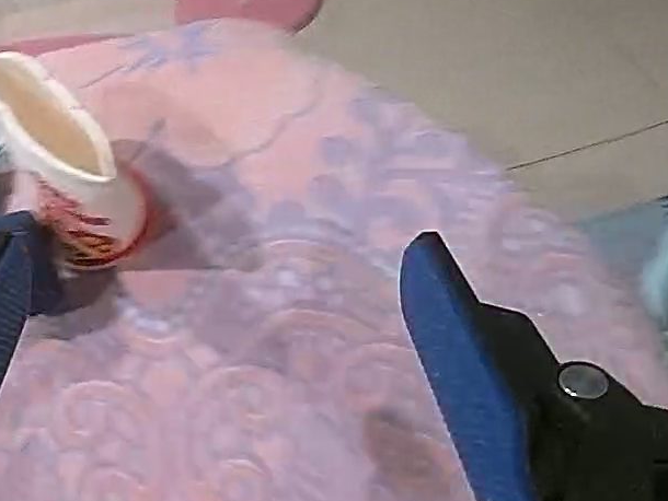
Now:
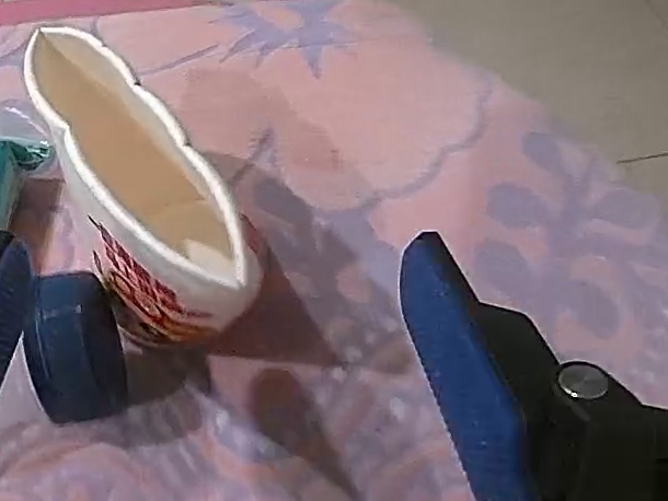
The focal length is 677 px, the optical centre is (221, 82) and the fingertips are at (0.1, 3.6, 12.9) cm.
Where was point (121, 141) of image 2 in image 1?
[54, 133]
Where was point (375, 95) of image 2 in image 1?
[236, 85]
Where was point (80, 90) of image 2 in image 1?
[22, 98]
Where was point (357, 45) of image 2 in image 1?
[226, 53]
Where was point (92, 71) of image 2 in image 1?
[29, 83]
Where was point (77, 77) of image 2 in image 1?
[18, 88]
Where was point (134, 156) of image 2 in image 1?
[64, 142]
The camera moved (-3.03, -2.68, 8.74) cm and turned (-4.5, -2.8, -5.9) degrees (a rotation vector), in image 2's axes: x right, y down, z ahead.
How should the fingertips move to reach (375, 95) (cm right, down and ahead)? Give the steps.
Same point in image 1: (236, 85)
Lens distortion: small
Corrected for the turn = (236, 85) rotated by (4.5, 2.8, 5.9) degrees = (272, 35)
Parallax in x = 272 - 375 = -103 px
Pixels from centre = 272 - 221 = 51 px
Depth = (focal length * move right - pixels from centre * move ahead) / parallax = (677 * (-3.03) - 51 * 8.74) / (-103) = (-2051.31 - 445.74) / (-103) = -2497.05 / (-103) = 24.2 cm
Right of the camera = (x - centre x) * depth / focal length = (375 - 221) * 24.2 / 677 = 5.5 cm
Down from the camera = (y - centre y) * depth / focal length = (95 - 82) * 24.2 / 677 = 0.5 cm
Offset = (right, down, depth) - fingertips = (5.5, 0.5, 24.2) - (0.1, 3.6, 12.9) = (5.4, -3.1, 11.3) cm
Between the fingers? no
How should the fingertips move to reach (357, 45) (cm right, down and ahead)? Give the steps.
Same point in image 1: (226, 53)
Lens distortion: small
Corrected for the turn = (226, 53) rotated by (4.5, 2.8, 5.9) degrees = (265, 2)
Parallax in x = 265 - 357 = -92 px
Pixels from centre = 265 - 221 = 44 px
Depth = (focal length * move right - pixels from centre * move ahead) / parallax = (677 * (-3.03) - 44 * 8.74) / (-92) = (-2051.31 - 384.56) / (-92) = -2435.87 / (-92) = 26.5 cm
Right of the camera = (x - centre x) * depth / focal length = (357 - 221) * 26.5 / 677 = 5.3 cm
Down from the camera = (y - centre y) * depth / focal length = (45 - 82) * 26.5 / 677 = -1.4 cm
Offset = (right, down, depth) - fingertips = (5.3, -1.4, 26.5) - (0.1, 3.6, 12.9) = (5.2, -5.0, 13.6) cm
Between the fingers? no
